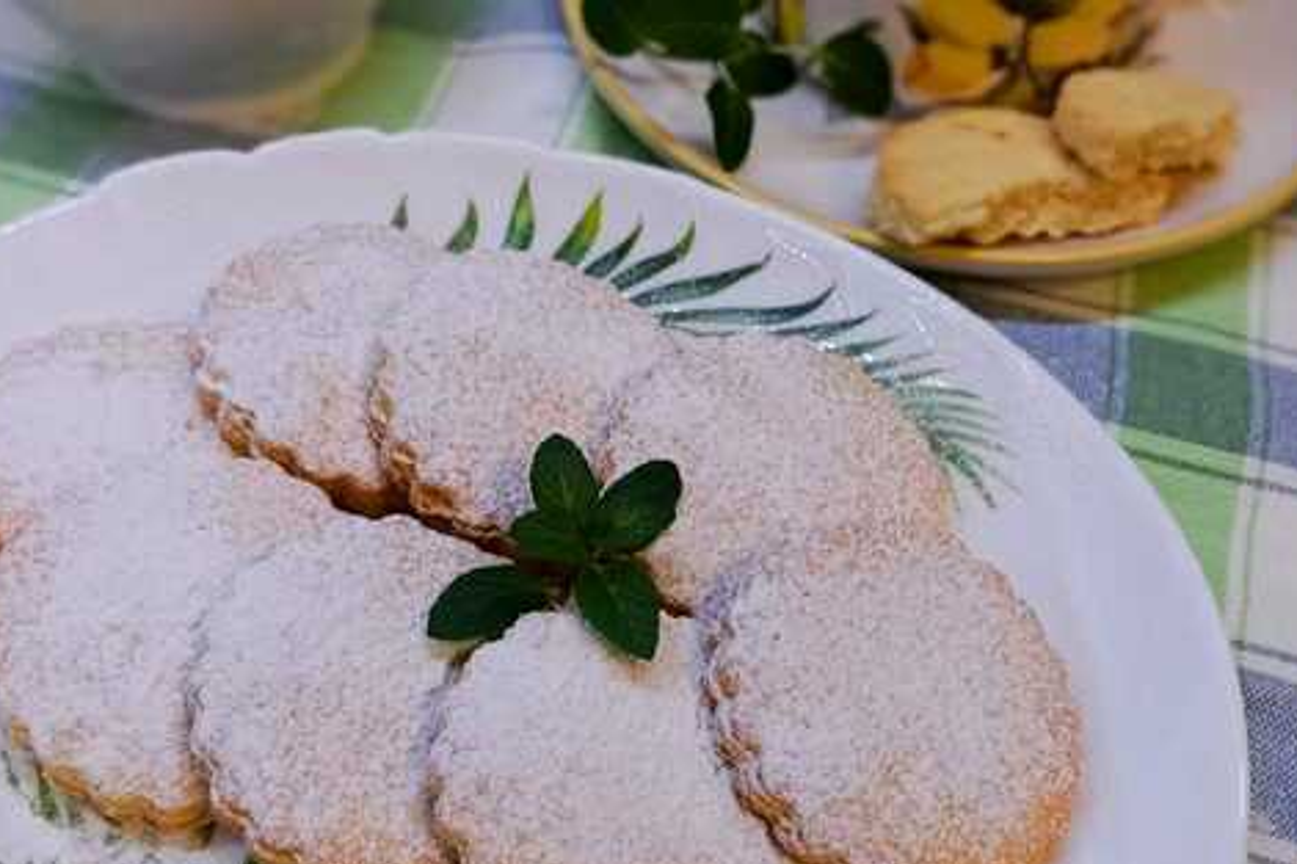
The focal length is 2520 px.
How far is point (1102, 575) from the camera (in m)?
0.457
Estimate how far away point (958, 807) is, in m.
0.408
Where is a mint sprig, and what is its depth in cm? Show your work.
Location: (572, 556)
Edge pixels: (437, 639), (682, 484)
Apparent size = sqrt((682 - 437)^2 + (639 - 484)^2) = 290 px
Actual size: about 4.9 cm
Distance from the camera = focal length * actual size / apparent size = 2520 * 4.9 / 290 = 42.6 cm
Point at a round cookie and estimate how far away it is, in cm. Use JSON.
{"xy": [608, 815], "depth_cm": 40.3}
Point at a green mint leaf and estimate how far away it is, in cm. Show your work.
Location: (484, 603)
Edge pixels: (426, 625), (542, 583)
Apparent size = sqrt((542 - 426)^2 + (625 - 583)^2) = 123 px
Actual size: about 2.1 cm
Distance from the camera = focal length * actual size / apparent size = 2520 * 2.1 / 123 = 43.0 cm
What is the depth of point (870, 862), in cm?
40.4
